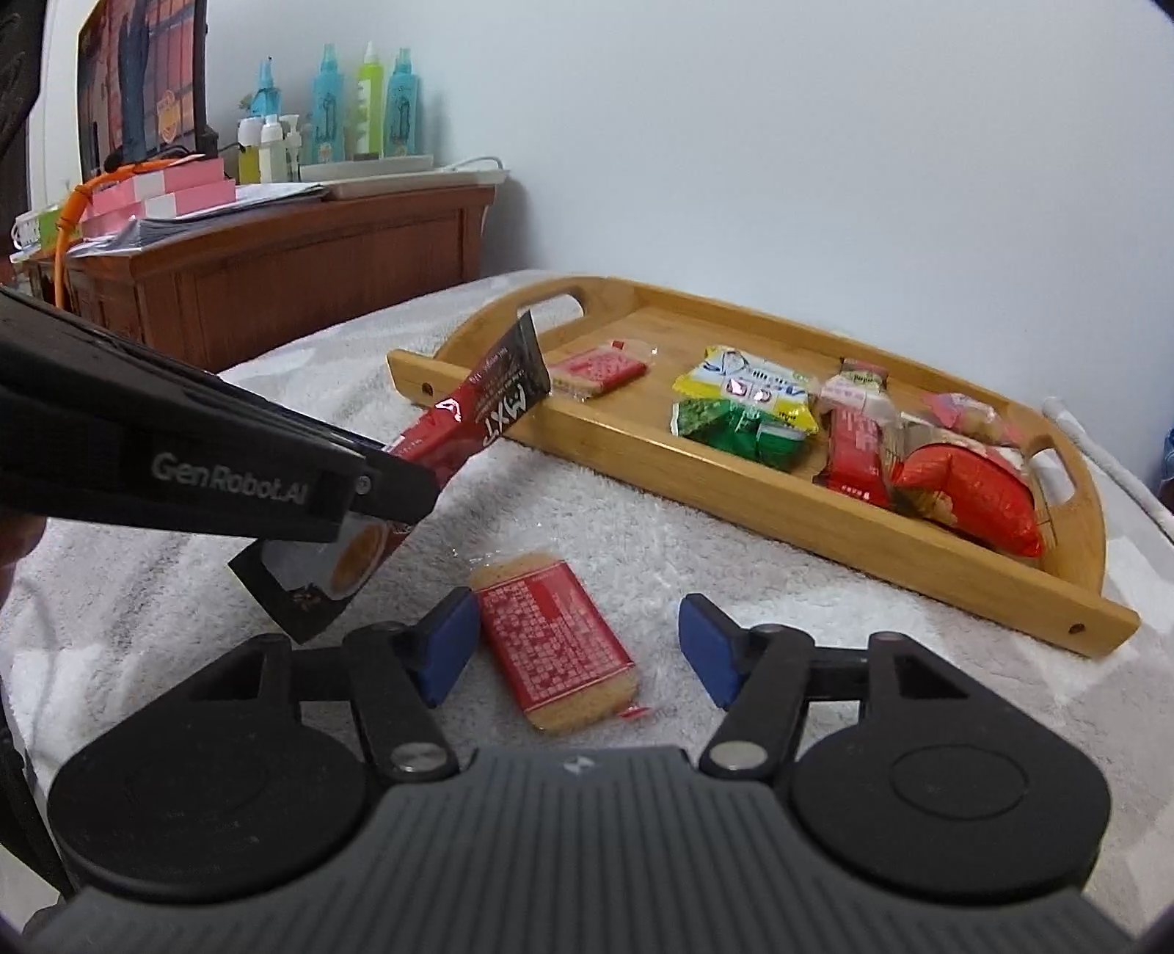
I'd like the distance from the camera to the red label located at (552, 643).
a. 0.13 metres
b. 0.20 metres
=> a. 0.13 metres
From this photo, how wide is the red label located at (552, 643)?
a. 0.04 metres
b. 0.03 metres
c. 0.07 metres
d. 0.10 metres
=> b. 0.03 metres
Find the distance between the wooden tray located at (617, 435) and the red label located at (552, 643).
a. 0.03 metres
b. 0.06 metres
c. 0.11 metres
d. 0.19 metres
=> c. 0.11 metres
